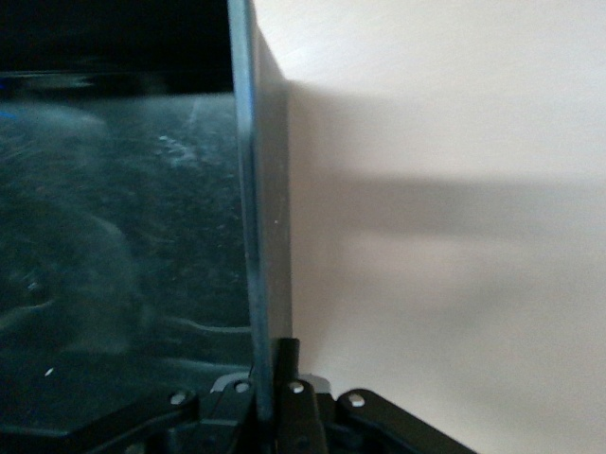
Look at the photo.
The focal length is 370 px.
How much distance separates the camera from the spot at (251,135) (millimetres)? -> 82 millimetres
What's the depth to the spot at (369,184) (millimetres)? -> 195 millimetres
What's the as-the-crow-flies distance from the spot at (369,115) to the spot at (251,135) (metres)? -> 0.119 metres
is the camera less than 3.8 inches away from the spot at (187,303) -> no
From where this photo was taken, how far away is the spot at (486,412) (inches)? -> 8.7 inches
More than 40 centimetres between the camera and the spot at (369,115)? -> no
